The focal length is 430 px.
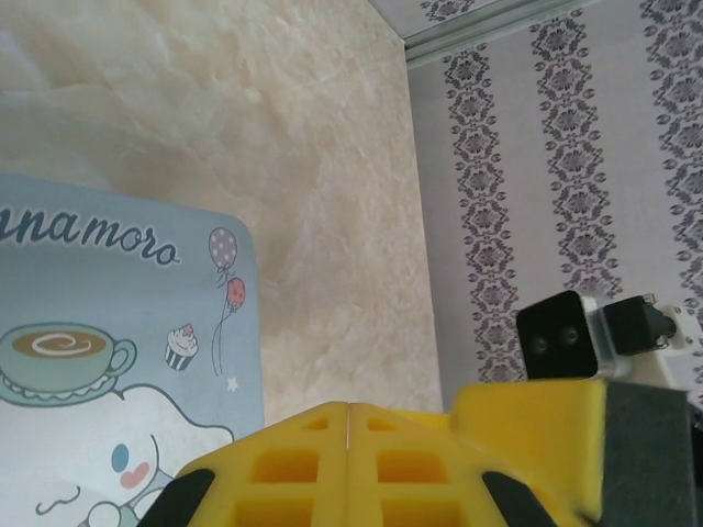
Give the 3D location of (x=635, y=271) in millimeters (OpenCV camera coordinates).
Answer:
(387, 6, 568)

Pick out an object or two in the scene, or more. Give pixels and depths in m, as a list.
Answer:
- tin [111,363]: 0.132 m

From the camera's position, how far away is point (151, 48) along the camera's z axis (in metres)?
0.249

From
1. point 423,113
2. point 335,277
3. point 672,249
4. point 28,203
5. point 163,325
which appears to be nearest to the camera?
point 28,203

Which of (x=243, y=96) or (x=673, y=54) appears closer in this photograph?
(x=243, y=96)

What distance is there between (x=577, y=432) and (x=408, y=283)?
447 millimetres

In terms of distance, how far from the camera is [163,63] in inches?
10.06

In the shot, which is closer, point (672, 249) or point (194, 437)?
point (194, 437)

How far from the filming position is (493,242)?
0.660 metres

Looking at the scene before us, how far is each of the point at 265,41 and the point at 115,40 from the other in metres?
0.144

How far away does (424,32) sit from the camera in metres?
0.685

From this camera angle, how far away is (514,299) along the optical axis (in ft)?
2.106

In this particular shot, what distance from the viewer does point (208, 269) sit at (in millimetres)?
169

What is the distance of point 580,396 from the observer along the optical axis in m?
0.112

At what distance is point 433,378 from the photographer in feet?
1.940

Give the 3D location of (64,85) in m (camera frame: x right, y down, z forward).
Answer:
(-0.134, -0.087, 0.204)

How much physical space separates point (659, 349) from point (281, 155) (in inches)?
10.98

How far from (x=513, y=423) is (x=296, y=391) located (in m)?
0.236
